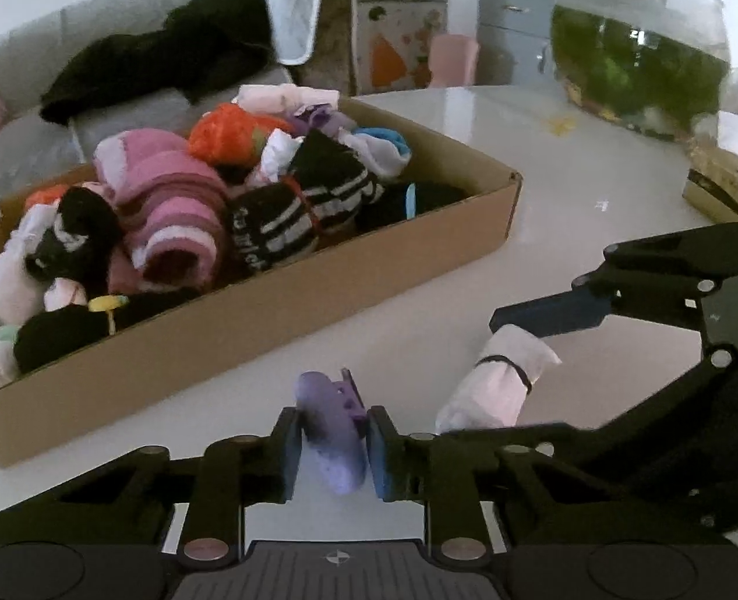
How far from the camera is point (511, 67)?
3.949ft

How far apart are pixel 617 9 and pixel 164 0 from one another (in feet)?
4.495

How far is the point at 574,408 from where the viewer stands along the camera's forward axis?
0.173 meters

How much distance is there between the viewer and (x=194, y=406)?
0.171 m

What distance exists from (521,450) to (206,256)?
156 millimetres

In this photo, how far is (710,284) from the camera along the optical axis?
0.394ft

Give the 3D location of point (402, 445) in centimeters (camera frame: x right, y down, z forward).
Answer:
(0.9, 3.8, 11.1)

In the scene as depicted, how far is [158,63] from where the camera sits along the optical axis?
884 mm

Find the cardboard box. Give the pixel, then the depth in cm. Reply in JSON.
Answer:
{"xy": [234, 345], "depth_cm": 17.9}

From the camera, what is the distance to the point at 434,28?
4.428 ft

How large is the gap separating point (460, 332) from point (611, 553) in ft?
0.517

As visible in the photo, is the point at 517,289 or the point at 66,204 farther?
the point at 517,289

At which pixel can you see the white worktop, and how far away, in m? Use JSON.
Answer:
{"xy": [543, 170], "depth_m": 0.363}

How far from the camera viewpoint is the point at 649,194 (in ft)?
1.135

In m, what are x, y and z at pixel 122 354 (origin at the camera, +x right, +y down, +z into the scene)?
(-0.093, 0.020, 0.145)

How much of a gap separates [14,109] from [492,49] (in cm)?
160.4

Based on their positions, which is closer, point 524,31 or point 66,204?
point 66,204

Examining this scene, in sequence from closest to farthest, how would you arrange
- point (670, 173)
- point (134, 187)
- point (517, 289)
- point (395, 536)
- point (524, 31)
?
point (395, 536)
point (134, 187)
point (517, 289)
point (670, 173)
point (524, 31)

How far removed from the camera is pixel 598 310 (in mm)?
166
